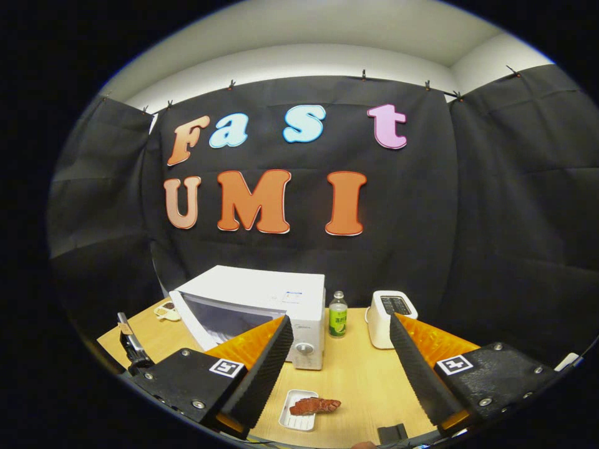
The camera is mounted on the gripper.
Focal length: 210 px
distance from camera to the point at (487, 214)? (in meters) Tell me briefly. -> Measured from the camera, the point at (487, 214) is 0.596m away.
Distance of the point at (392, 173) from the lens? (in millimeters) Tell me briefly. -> Relative to the camera, the point at (392, 173) sits at a depth of 819mm.
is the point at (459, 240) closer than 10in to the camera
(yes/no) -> no
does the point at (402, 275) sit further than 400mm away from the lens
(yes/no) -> yes
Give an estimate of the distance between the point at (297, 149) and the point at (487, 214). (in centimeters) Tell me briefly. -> The straight-line distance between the point at (297, 149) and the point at (487, 214) is 94.8cm.
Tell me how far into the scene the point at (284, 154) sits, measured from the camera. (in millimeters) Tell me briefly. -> The point at (284, 154) is at a depth of 853mm.
